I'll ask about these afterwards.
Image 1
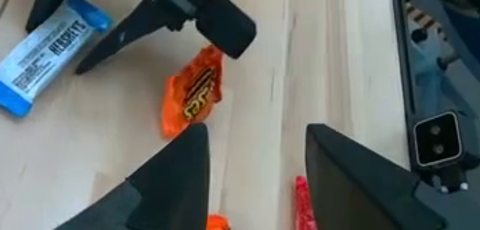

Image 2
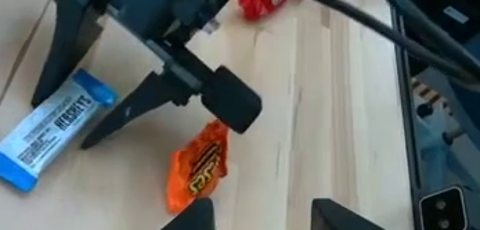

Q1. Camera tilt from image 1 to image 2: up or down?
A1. up

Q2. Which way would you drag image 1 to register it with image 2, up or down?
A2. down

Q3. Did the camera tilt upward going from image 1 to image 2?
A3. yes

